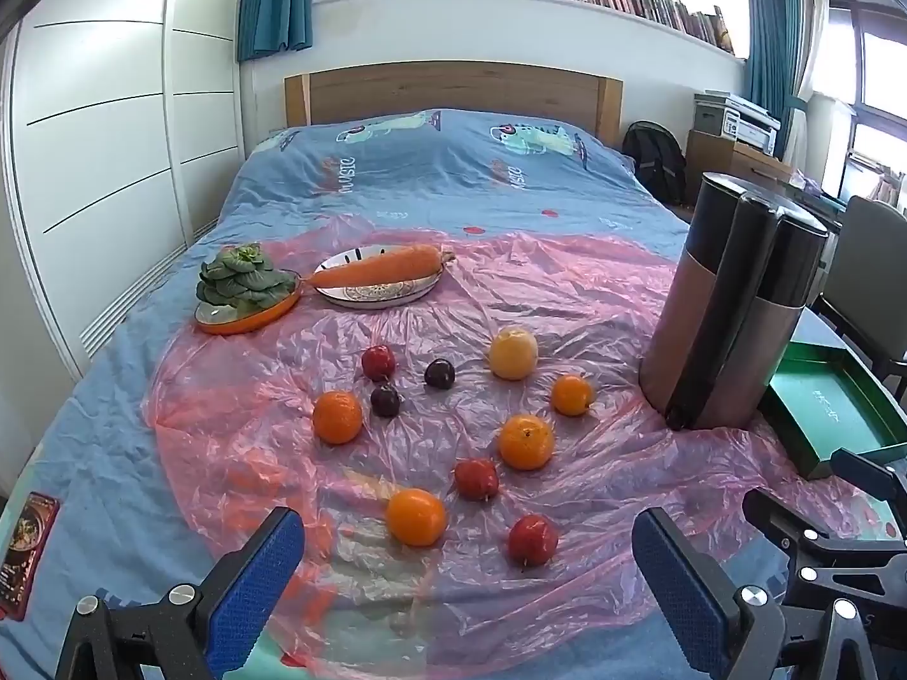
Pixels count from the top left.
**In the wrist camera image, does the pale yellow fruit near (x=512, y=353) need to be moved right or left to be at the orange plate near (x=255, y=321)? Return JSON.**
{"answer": "left"}

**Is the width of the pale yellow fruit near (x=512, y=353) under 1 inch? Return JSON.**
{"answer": false}

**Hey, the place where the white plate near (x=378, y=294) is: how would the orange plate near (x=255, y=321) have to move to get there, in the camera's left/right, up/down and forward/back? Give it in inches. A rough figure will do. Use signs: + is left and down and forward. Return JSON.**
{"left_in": -6, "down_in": -2, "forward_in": 2}

